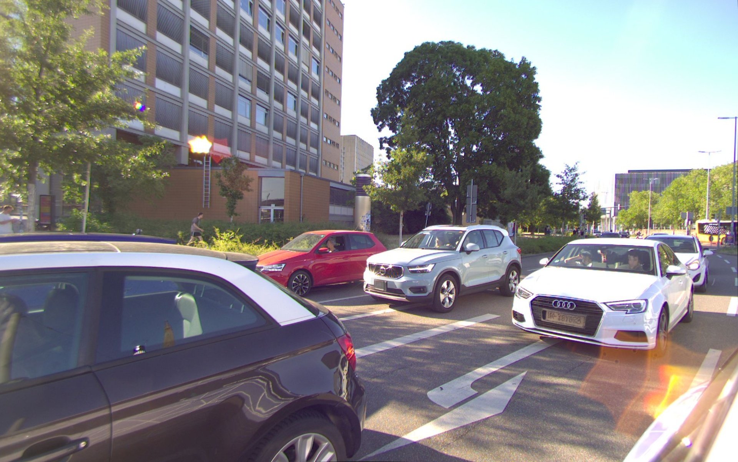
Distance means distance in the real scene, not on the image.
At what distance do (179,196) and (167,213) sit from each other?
5.41 ft

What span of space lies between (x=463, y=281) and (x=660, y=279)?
123 inches

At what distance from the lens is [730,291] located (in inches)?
377

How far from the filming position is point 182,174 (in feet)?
95.5

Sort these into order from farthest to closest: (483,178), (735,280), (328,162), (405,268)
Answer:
1. (328,162)
2. (483,178)
3. (735,280)
4. (405,268)

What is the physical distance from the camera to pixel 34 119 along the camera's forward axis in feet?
24.7

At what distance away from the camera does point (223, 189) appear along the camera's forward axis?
2146cm

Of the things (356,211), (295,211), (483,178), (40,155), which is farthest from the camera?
(483,178)

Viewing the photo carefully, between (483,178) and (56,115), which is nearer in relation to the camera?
(56,115)

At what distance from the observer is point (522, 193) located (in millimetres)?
23723

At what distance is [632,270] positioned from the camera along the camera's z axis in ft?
16.9

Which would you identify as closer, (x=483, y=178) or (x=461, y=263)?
(x=461, y=263)

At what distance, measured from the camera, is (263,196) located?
28671mm

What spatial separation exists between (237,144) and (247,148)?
5.64 feet

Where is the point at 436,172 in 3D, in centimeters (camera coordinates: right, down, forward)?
(654, -469, 3424)

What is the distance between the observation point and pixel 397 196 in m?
15.4

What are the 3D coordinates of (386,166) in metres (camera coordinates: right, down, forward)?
(0.90, -2.33, 15.41)

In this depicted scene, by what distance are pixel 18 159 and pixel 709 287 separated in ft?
52.1

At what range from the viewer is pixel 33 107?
768 cm

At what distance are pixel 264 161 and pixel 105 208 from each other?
2188 centimetres

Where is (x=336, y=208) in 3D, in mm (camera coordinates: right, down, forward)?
(-2564, -1586, 34865)

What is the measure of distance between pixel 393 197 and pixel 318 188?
1671 centimetres

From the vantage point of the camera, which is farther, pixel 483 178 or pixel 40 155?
pixel 483 178
